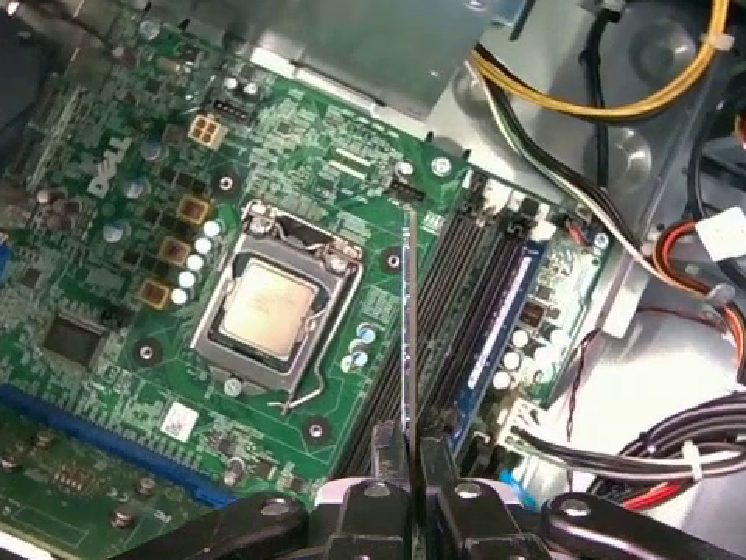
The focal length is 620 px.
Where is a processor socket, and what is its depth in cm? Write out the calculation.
Pixel: (266, 310)
Endpoints: (244, 389), (310, 223)
Size in pixels = sqrt((310 - 244)**2 + (389 - 223)**2) = 179 px
Physical size ~ 7.1 cm
Depth = focal length * physical size / size in pixels = 620 * 7.1 / 179 = 24.6 cm
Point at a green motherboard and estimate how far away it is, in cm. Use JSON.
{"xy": [111, 248], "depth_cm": 24.8}
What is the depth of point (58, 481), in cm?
20.2
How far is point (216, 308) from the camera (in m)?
0.243
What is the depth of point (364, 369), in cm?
24.9
